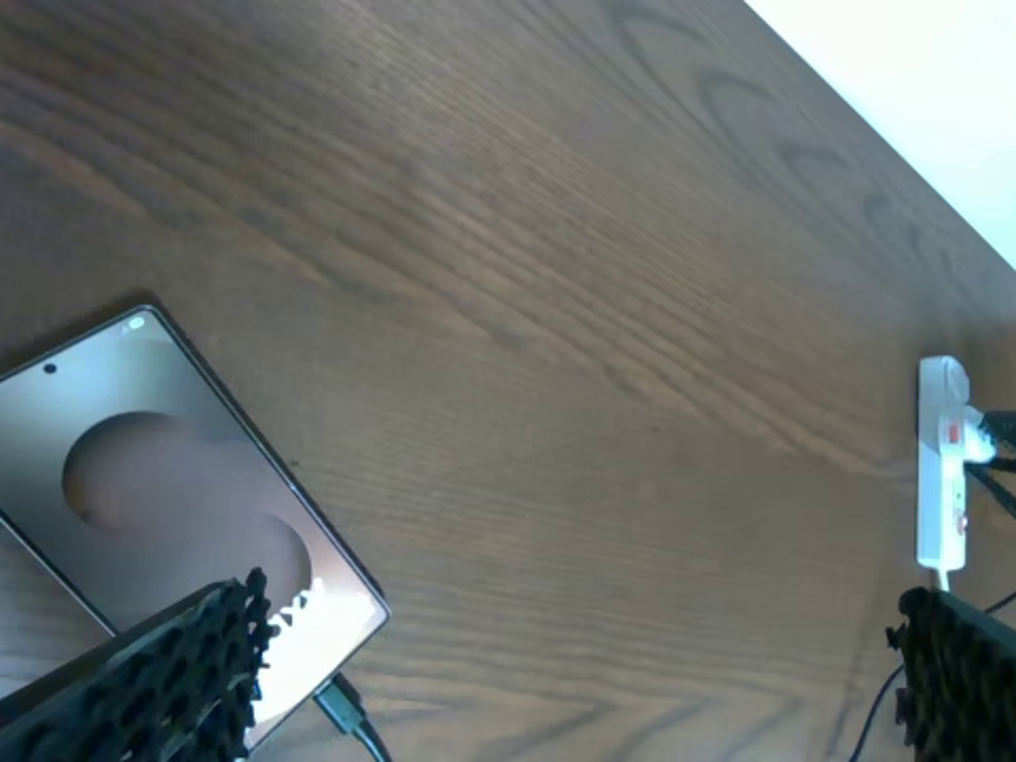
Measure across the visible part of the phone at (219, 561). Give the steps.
Physical span ≈ 16.1 cm
Edges: (31, 363), (328, 676)
Span in the image = √((328 − 31)² + (676 − 363)²) = 431 px
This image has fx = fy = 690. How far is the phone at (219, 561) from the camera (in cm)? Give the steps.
Depth = focal length × physical span / span in the image = 690 × 16.1 / 431 = 25.8 cm
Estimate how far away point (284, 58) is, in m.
0.307
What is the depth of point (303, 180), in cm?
30.7
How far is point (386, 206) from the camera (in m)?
0.332
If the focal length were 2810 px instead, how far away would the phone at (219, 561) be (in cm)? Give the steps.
Depth = focal length × physical span / span in the image = 2810 × 16.1 / 431 = 105.0 cm
